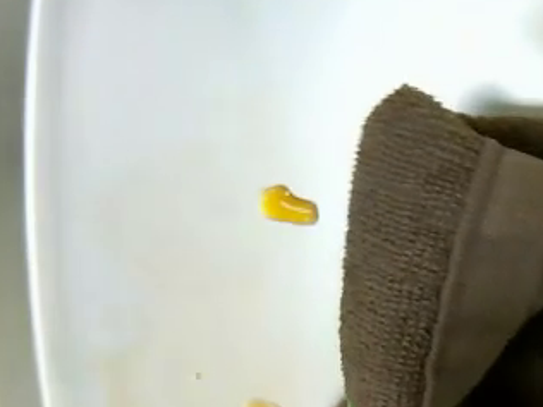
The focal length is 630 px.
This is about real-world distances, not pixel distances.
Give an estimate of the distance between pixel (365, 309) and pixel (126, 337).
Approx. 171 millimetres.
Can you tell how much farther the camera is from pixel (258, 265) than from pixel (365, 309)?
Approx. 107 millimetres.
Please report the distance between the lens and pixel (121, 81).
Approx. 235 millimetres.
